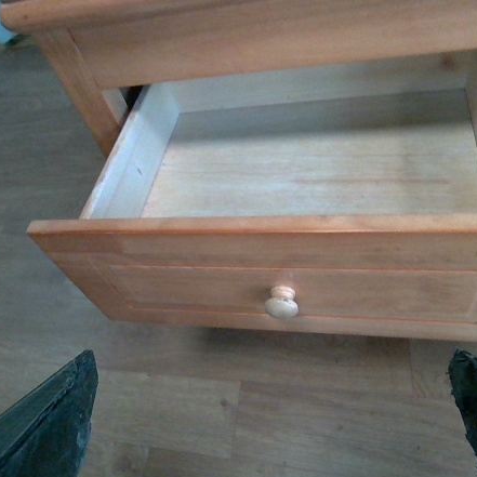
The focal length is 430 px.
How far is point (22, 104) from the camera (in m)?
1.296
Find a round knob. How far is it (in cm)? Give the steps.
Location: (281, 307)
Opposite edges: (281, 286), (281, 318)
Span in the image = 318 - 286 = 32 px
Real span ~ 2.5 cm
Depth = focal length * real span / span in the image = 430 * 2.5 / 32 = 33.6 cm
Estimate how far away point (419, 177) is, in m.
0.412
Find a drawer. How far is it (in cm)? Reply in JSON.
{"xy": [373, 188], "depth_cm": 41.8}
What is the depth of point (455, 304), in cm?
30.6
